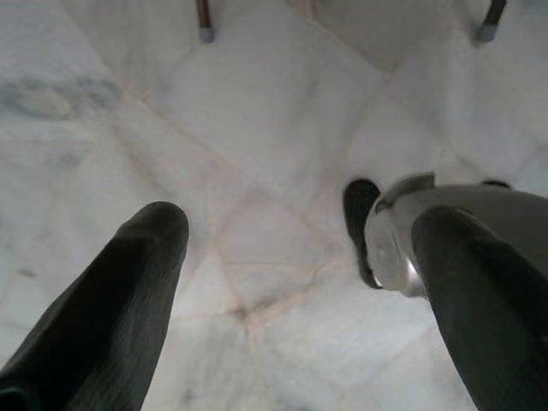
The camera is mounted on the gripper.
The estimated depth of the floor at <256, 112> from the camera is sixty centimetres.
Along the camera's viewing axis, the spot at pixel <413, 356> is sixty-two centimetres out.
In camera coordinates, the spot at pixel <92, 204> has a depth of sixty-five centimetres.
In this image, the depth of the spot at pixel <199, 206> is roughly sixty-three centimetres.
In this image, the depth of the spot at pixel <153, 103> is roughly sixty-one centimetres.
